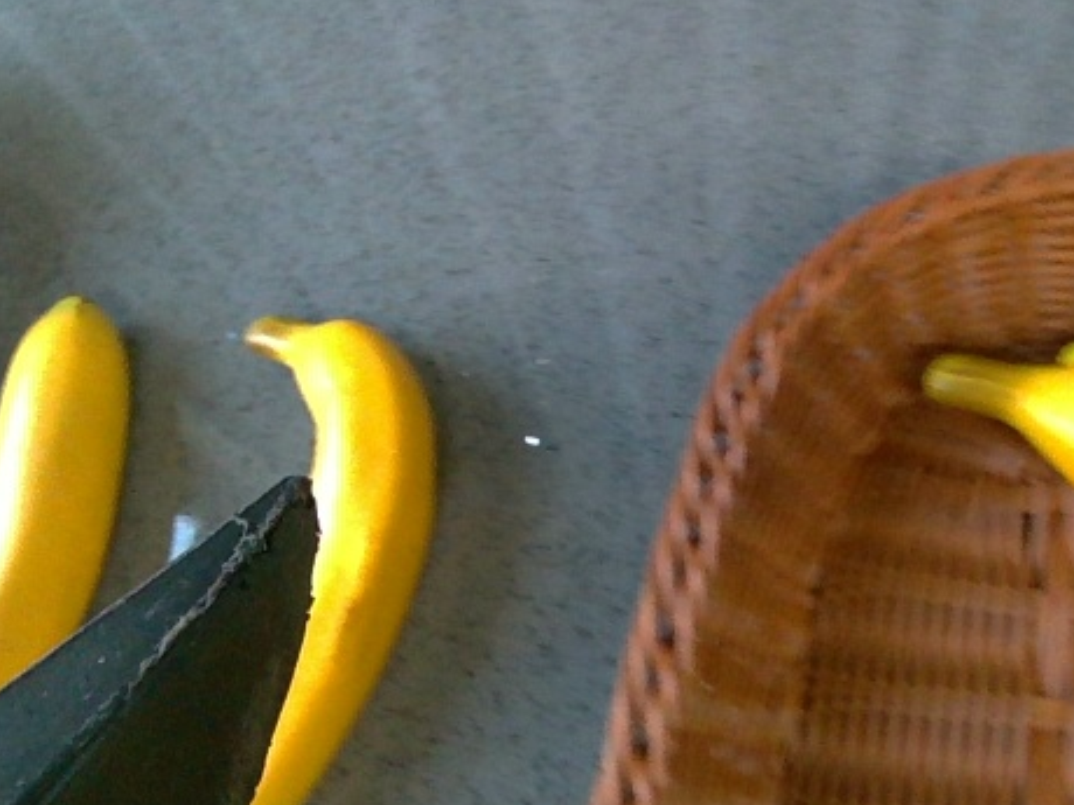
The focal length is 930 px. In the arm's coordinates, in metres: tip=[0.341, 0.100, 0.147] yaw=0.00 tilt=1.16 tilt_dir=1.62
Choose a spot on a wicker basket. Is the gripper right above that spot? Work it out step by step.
Wicker basket: at (867, 661)
Spot straight below the gripper: (724, 759)
Gap right in the image ≈ 0.040 m
Gap up in the image ≈ 0.030 m
Image right, in the arm's axes = (cos(yaw), sin(yaw)) = (cos(0.00), sin(0.00)) = (1.000, 0.000)
Image up, in the arm's axes = (-sin(yaw), cos(yaw)) = (0.000, 1.000)
Move = gap right × image right + gap up × image up = 0.040 × (1.000, 0.000) + 0.030 × (0.000, 1.000) = (0.040, 0.030) m
New position = tip + move = (0.341, 0.100) + (0.040, 0.030) = (0.381, 0.130) m
Length of the move = √(0.040² + 0.030²) = 0.050 m
Lined up (within 0.02 m)? 0.050 ≥ 0.02, so no
